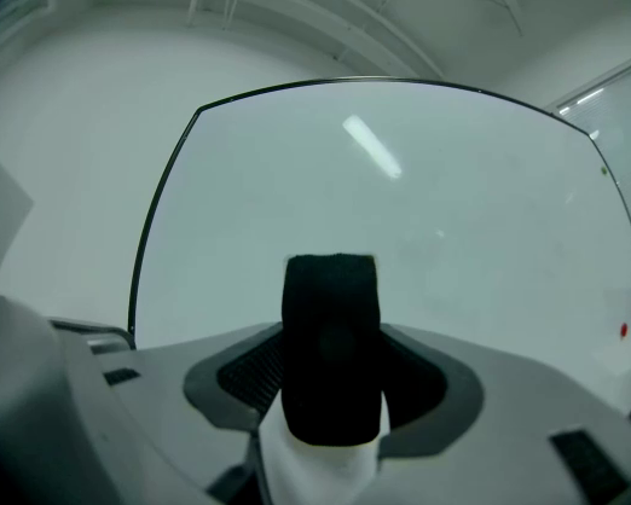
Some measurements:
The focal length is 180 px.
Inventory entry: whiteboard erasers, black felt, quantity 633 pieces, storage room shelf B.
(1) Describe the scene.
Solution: A gripper holds a dark block in front of a large white board with a thin black frame. A bright light reflects off the board's surface. Pale walls and a white ceiling with beams surround it.
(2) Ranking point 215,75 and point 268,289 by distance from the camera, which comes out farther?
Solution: Point 215,75, it's more distant.
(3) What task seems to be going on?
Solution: Probably wiping a whiteboard.
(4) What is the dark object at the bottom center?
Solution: It is a black, fuzzy-looking block, probably an eraser, held by the gripper.
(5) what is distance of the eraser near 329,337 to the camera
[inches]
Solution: It's roughly 3.4 in from the lens.
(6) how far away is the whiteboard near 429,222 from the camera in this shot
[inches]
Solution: Looks like 6.8 in.
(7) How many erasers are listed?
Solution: 633 pieces
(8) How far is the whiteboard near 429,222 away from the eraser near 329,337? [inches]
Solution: That's roughly 6.4 in.
